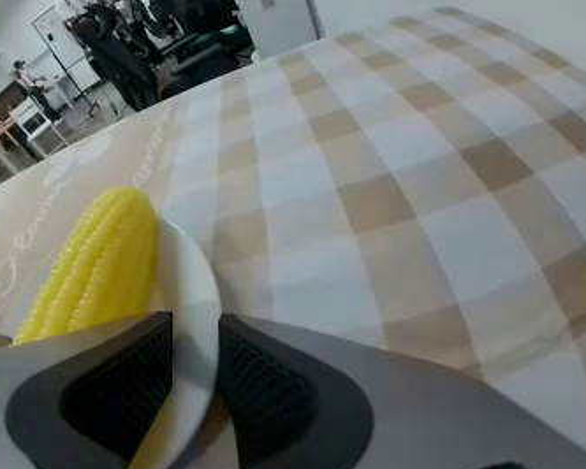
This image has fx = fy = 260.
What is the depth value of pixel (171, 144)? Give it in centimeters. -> about 20.5 cm
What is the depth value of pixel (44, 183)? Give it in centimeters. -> about 23.9 cm
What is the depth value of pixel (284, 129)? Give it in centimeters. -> about 17.7 cm
